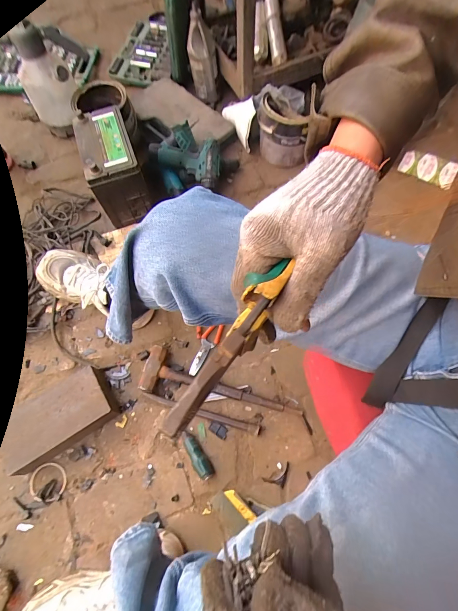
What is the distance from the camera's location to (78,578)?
1.629ft

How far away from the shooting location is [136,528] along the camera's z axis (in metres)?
0.445

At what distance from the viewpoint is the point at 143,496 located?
0.635 metres

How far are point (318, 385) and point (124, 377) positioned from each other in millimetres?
423

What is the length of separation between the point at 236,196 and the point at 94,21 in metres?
0.675

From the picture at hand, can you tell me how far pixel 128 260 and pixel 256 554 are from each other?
0.335m

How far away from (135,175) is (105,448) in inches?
23.15

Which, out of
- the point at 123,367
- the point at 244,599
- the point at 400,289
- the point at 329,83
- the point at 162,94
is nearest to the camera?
the point at 244,599

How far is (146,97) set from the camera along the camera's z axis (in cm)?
87.6

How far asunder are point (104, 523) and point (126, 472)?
3.75 inches

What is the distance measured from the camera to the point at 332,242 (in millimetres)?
203

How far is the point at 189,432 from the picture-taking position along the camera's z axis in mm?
670

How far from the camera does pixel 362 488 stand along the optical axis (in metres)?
0.294

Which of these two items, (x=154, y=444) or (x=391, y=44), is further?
(x=154, y=444)

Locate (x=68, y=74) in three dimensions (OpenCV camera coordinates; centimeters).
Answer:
(-38.8, -55.6, 76.3)

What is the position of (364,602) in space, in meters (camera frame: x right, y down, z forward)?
(0.092, 0.203, 0.216)

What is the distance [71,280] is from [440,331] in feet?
2.101

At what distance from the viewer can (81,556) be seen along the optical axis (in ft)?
1.969

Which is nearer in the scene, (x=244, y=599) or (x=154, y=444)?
(x=244, y=599)

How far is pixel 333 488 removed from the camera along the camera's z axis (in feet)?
0.991

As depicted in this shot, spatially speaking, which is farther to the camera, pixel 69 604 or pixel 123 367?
pixel 123 367

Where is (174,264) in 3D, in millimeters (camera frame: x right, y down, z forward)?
(-59, -44, 340)

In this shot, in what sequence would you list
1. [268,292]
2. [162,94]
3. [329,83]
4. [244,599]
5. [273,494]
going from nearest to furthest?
[244,599] < [268,292] < [329,83] < [273,494] < [162,94]
